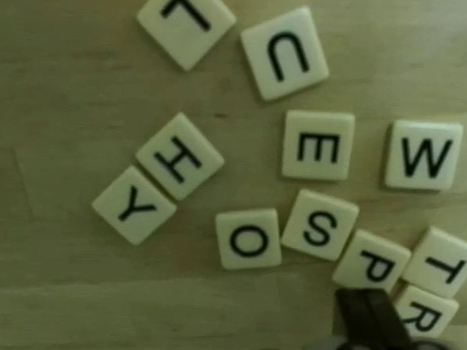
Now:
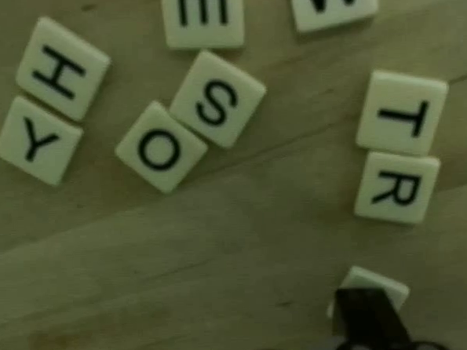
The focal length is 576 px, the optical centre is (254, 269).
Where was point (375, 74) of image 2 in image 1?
[432, 229]
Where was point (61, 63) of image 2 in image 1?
[183, 153]
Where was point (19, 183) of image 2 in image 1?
[98, 233]
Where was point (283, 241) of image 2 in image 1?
[313, 333]
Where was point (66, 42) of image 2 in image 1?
[193, 138]
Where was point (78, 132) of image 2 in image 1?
[174, 208]
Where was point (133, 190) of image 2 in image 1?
[200, 263]
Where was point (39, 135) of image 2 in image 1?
[139, 202]
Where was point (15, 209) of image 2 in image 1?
[84, 253]
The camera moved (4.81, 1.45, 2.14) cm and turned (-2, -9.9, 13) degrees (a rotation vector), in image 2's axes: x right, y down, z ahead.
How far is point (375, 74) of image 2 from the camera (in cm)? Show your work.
Match in image 1: (432, 229)
Lens distortion: small
Corrected for the turn = (432, 229) rotated by (2, 9.9, -13) degrees = (531, 151)
Parallax in x = 531 − 375 = 156 px
Pixels from centre = 531 − 254 = 277 px
Depth = (focal length × move right − pixels from centre × move ahead) ÷ parallax = (576 × 4.81 − 277 × 2.14) ÷ 156 = (2770.56 − 592.78) ÷ 156 = 2177.78 ÷ 156 = 14.0 cm
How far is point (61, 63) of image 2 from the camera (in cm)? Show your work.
Match in image 1: (183, 153)
Lens distortion: small
Corrected for the turn = (183, 153) rotated by (2, 9.9, -13) degrees = (255, 141)
Parallax in x = 255 − 61 = 194 px
Pixels from centre = 255 − 254 = 1 px
Depth = (focal length × move right − pixels from centre × move ahead) ÷ parallax = (576 × 4.81 − 1 × 2.14) ÷ 194 = (2770.56 − 2.14) ÷ 194 = 2768.42 ÷ 194 = 14.3 cm
